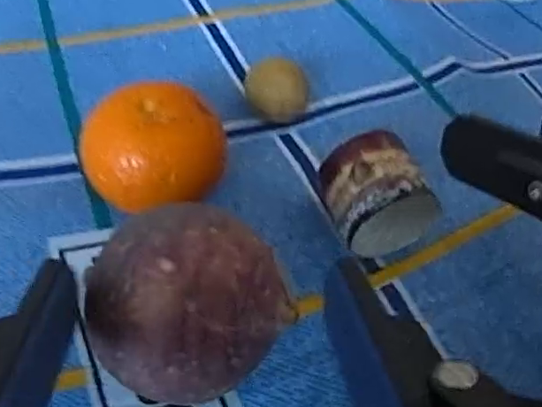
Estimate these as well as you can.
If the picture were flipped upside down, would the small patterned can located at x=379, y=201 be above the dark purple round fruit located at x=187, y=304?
No.
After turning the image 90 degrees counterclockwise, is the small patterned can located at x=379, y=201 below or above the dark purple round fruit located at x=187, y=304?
Above.
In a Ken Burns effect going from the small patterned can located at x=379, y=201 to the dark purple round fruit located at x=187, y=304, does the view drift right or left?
Left.
